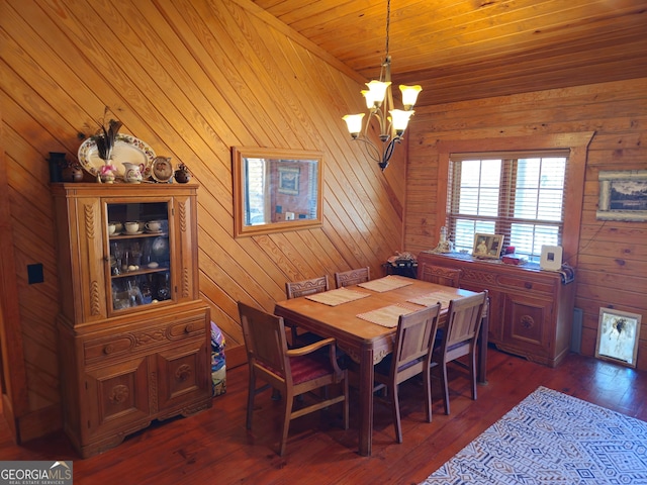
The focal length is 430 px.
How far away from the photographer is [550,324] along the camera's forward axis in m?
3.82

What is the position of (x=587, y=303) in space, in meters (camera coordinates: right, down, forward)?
(2.50, 0.58, 4.04)

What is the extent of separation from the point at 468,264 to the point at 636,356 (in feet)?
5.30

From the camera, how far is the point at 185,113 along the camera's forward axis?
3.29m

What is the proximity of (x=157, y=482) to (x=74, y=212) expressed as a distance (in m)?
1.58

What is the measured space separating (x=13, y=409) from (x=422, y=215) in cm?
430

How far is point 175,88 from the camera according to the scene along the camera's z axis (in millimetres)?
3215

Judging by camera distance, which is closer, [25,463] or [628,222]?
[25,463]

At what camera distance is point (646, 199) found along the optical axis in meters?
3.61

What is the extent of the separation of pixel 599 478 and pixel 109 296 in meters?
3.07

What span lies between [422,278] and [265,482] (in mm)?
2494

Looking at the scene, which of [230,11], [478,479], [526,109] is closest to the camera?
[478,479]

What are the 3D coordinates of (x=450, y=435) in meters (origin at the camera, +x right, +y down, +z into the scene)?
(0.84, 1.28, 2.81)

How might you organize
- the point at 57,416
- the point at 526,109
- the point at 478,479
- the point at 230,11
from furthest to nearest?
the point at 526,109, the point at 230,11, the point at 57,416, the point at 478,479

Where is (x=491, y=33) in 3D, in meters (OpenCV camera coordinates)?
(1.27, -1.58, 3.22)

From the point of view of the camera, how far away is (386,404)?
3061 millimetres

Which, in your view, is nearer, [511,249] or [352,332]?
[352,332]

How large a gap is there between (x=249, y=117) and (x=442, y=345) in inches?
95.7

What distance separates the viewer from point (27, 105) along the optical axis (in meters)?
2.57

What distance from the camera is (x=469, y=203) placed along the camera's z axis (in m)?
4.87

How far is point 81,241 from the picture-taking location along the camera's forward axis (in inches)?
97.5

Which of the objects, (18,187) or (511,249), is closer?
(18,187)

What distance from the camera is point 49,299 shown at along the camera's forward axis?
275 cm
